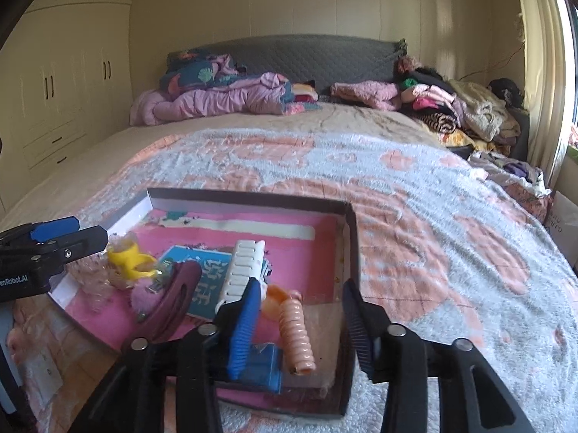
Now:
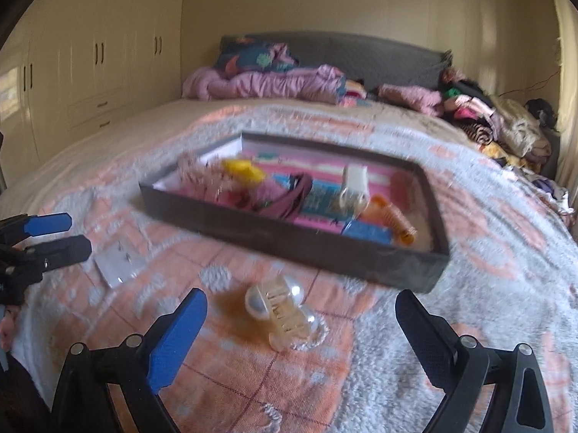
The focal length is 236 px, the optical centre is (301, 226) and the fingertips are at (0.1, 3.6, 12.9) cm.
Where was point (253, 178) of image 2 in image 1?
[132, 275]
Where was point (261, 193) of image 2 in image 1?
[135, 303]
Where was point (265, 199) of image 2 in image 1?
[140, 312]
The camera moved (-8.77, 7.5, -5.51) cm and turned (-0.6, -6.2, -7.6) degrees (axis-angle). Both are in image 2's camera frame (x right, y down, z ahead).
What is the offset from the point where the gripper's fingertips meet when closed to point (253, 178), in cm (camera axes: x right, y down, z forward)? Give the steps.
In image 1: (132, 275)
Lens distortion: too large to triangulate
Estimated depth: about 24.3 cm
Right of the camera: about -5.1 cm
Down from the camera: about -5.1 cm
From the fingertips = (right, down, depth) - fingertips = (-5.1, -5.1, 24.3) - (0.1, 3.6, 12.9) = (-5.2, -8.7, 11.4) cm
Between the fingers? no
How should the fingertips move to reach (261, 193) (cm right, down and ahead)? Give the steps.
In image 1: (135, 303)
Lens distortion: too large to triangulate
Estimated depth: about 21.8 cm
Right of the camera = (x - centre x) * depth / focal length = (261 - 301) * 21.8 / 236 = -3.7 cm
Down from the camera = (y - centre y) * depth / focal length = (193 - 226) * 21.8 / 236 = -3.0 cm
From the fingertips = (right, down, depth) - fingertips = (-3.7, -3.0, 21.8) - (0.1, 3.6, 12.9) = (-3.8, -6.6, 8.9) cm
Between the fingers? no
